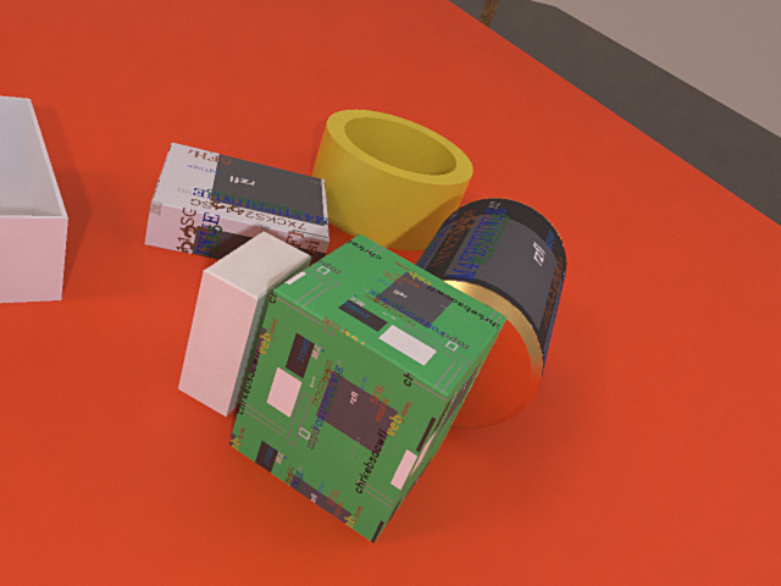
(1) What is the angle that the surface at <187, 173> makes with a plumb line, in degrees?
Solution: 90°.
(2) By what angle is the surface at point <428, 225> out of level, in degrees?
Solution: 90°.
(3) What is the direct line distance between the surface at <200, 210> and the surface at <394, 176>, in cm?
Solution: 11.7 cm.
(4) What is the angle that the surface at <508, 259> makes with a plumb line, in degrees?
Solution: 86°.
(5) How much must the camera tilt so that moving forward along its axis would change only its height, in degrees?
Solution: 58°.
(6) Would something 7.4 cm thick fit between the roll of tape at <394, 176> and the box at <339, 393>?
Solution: Yes.
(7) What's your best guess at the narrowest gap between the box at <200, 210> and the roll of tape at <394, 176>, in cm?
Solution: 0.5 cm.
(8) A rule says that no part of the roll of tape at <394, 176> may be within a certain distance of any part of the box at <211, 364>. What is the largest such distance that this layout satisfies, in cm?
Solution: 13.7 cm.
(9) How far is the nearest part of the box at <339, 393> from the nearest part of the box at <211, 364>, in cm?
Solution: 1.0 cm.
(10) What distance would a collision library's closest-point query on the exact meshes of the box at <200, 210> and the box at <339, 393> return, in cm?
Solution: 7.6 cm.
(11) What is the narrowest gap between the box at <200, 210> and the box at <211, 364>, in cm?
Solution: 6.4 cm.
